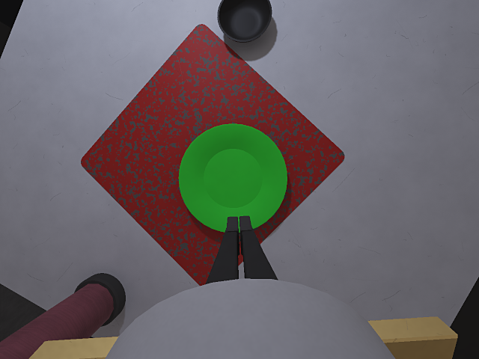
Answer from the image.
how far should the hand go to the side and up or down to be in front of the bowl near (244, 18)
I need it in meters.
right: 0.015 m and up: 0.259 m
Along the tool's pointing axis, how far past the tip is the bowl near (244, 18) (meters)?
0.255 m
